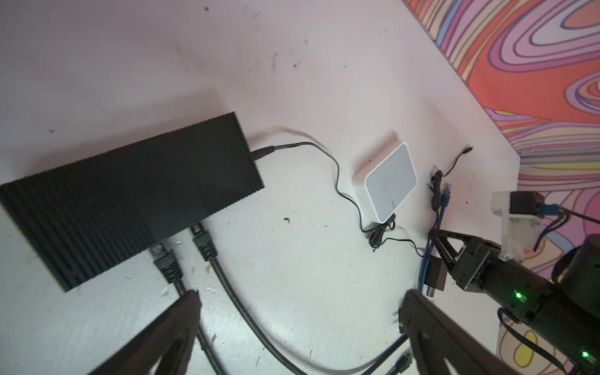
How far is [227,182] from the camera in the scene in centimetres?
17.4

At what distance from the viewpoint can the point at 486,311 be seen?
0.527 m

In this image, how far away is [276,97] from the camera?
0.729 feet

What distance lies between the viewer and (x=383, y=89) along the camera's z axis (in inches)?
12.20

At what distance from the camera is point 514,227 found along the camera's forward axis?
0.284 m

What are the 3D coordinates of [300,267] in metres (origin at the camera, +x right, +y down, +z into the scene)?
(-0.002, 0.090, 0.242)

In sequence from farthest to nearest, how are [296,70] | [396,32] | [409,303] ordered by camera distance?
[396,32], [296,70], [409,303]

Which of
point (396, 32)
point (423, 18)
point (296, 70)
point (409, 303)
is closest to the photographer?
point (409, 303)

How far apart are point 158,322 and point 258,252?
0.485 feet

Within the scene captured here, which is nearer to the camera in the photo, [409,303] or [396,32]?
[409,303]

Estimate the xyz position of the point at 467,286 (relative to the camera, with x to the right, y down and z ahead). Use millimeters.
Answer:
(223, 129, 283)

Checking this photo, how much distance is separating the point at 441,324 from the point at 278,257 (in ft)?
0.577

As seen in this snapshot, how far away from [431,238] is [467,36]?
36.0 centimetres

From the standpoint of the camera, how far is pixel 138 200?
145 millimetres

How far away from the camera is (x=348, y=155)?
0.276 metres

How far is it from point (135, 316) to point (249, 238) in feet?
0.335

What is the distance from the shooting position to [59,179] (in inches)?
4.93

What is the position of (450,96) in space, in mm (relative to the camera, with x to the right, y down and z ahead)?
(291, -162, 412)

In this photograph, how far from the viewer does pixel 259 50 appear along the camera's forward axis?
21.2cm

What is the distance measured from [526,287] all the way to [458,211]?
20.7 cm

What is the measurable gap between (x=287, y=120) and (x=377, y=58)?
177mm

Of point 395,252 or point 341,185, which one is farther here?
point 395,252

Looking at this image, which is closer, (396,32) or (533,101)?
(396,32)
